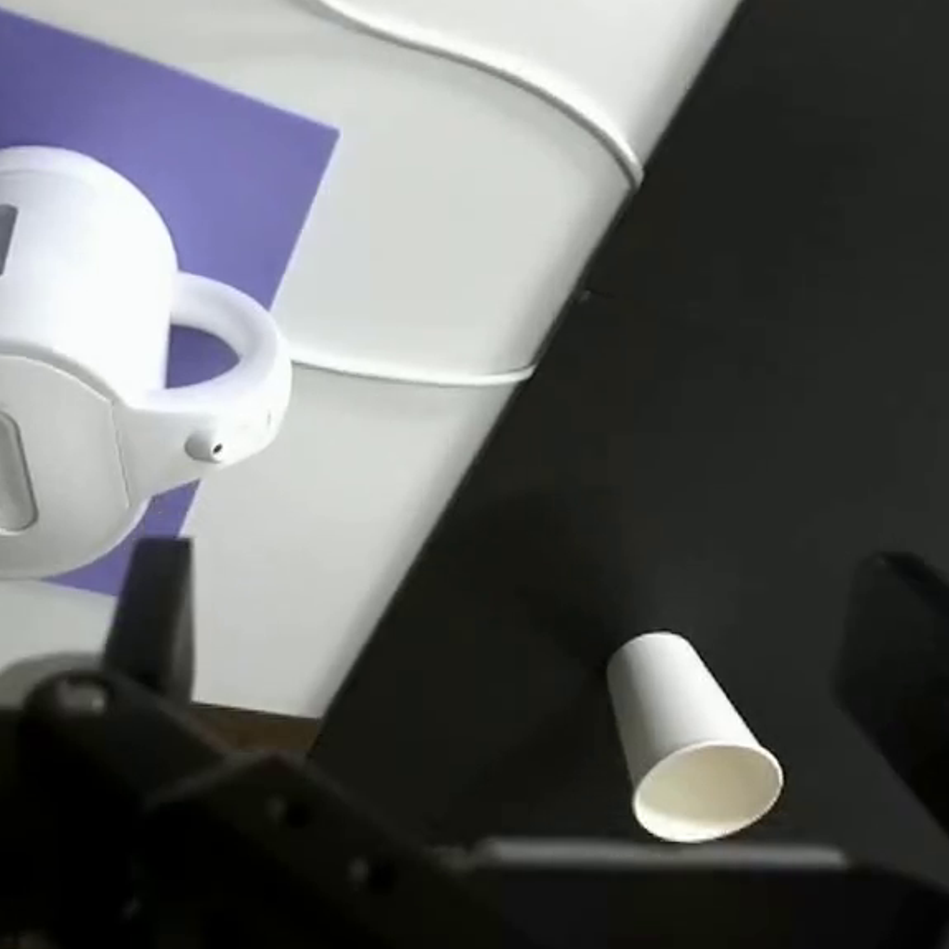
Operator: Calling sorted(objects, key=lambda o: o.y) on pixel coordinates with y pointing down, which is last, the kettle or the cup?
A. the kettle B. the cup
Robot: B
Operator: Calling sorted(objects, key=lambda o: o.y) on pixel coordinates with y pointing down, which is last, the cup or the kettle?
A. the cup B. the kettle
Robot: A
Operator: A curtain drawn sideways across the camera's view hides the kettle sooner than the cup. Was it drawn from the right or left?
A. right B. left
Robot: B
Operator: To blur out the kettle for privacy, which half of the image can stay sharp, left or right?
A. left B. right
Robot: B
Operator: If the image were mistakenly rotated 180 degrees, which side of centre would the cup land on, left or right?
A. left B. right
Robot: A
